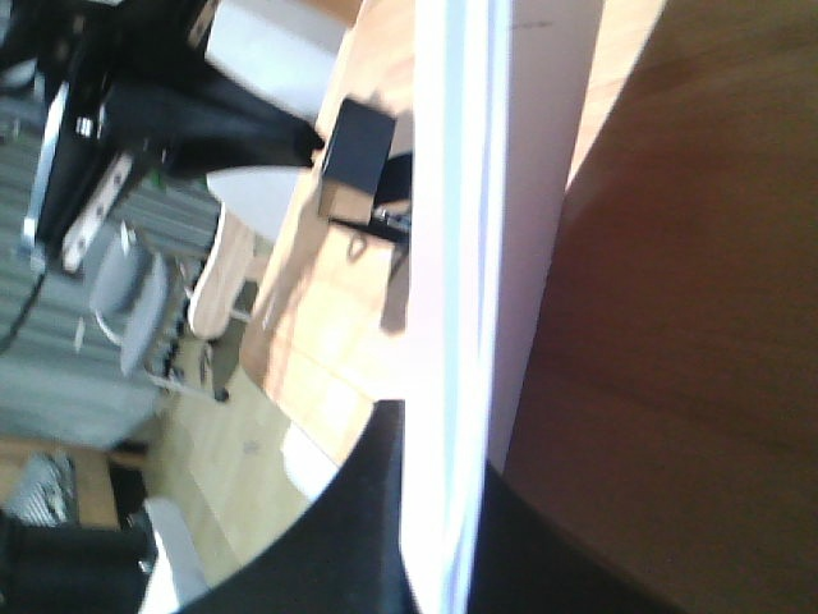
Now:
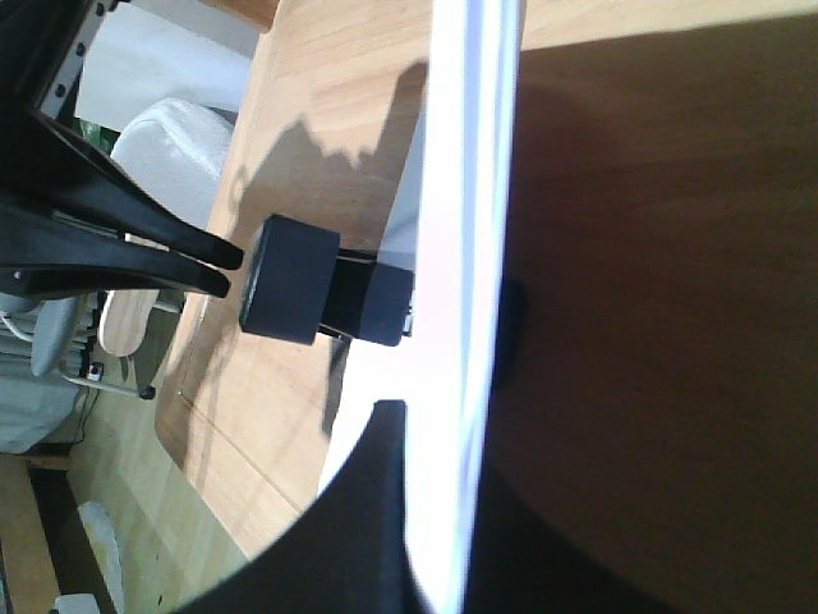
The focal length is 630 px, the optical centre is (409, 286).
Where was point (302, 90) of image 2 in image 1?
[380, 69]
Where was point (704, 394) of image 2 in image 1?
[666, 231]
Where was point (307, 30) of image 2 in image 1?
[387, 21]
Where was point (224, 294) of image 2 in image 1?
[313, 167]
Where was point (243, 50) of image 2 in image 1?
[333, 46]
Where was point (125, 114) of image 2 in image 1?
hidden
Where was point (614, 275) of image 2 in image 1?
[610, 161]
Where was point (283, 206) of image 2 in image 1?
hidden
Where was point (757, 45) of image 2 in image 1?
out of view
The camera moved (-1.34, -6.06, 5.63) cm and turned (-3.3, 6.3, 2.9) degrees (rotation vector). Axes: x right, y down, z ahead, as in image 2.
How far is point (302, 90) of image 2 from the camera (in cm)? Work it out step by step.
In image 1: (380, 69)
Lens distortion: small
Corrected for the turn = (380, 69) rotated by (3.3, -6.3, -2.9) degrees = (296, 28)
Shift in y = 28 - 90 = -62 px
Pixels from centre = 28 - 286 = -258 px
Depth = (focal length · move down - pixels from centre · move ahead) / shift = (630 · (-6.06) - (-258) · 5.63) / (-62) = (-3817.8 - (-1452.54)) / (-62) = -2365.26 / (-62) = 38.1 cm
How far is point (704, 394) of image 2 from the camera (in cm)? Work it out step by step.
In image 1: (666, 231)
Lens distortion: small
Corrected for the turn = (666, 231) rotated by (3.3, -6.3, -2.9) degrees = (586, 186)
Shift in y = 186 - 394 = -208 px
Pixels from centre = 186 - 286 = -100 px
Depth = (focal length · move down - pixels from centre · move ahead) / shift = (630 · (-6.06) - (-100) · 5.63) / (-208) = (-3817.8 - (-563)) / (-208) = -3254.8 / (-208) = 15.6 cm
